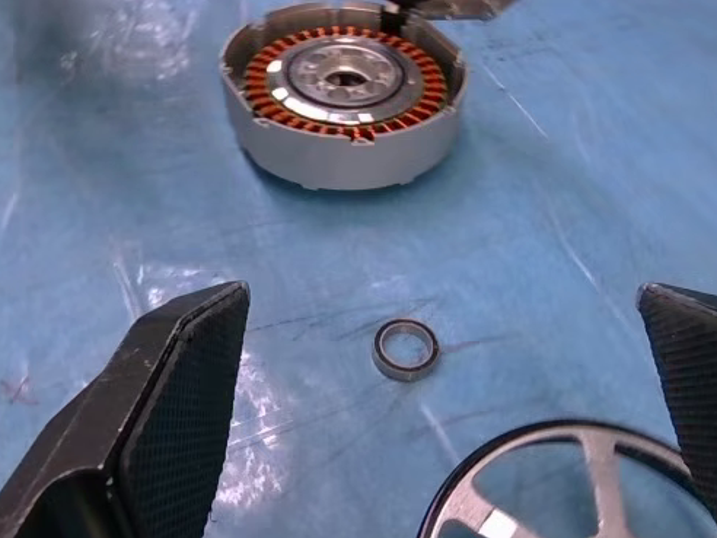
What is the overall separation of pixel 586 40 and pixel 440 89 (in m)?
0.128

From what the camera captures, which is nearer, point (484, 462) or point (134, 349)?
point (134, 349)

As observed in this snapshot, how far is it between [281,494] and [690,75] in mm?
277

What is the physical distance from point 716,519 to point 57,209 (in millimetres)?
211

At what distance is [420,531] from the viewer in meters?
0.149

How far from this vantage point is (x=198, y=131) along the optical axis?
23.9cm

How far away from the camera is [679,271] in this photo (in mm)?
205

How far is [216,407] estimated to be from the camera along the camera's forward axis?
0.087m

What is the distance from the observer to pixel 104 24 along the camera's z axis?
28.4 centimetres

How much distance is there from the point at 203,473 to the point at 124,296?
120mm

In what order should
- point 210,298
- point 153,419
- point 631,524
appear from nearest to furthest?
point 153,419 < point 210,298 < point 631,524

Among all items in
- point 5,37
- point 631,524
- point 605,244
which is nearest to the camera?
point 631,524

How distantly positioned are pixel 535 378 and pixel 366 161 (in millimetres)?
92

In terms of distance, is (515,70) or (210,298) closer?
(210,298)

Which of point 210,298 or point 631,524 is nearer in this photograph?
point 210,298

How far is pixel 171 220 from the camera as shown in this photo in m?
0.208

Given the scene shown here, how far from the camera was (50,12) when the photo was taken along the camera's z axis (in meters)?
0.288

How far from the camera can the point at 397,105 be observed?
0.212 meters

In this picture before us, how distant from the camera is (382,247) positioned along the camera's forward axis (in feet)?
0.674

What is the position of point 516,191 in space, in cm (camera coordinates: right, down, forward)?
(6.3, -3.0, 22.6)

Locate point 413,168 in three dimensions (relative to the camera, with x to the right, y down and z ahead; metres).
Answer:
(0.021, -0.037, 0.213)

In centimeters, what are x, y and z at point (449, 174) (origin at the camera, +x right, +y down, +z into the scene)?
(3.7, -3.8, 23.0)

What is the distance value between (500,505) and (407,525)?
2.5 cm
